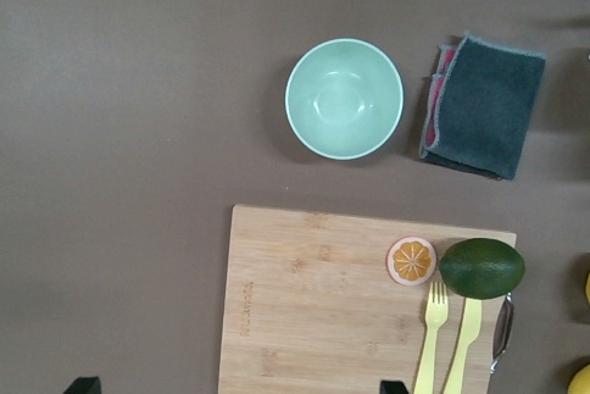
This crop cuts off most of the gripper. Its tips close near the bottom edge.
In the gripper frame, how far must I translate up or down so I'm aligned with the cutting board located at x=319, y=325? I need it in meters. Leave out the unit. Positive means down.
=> 0.110
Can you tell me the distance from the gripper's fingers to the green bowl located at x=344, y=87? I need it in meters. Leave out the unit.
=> 0.411
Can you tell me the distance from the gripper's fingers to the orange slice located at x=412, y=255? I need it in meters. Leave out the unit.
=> 0.412
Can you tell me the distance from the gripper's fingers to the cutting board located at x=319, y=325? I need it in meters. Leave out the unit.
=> 0.406
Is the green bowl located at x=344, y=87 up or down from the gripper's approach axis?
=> up
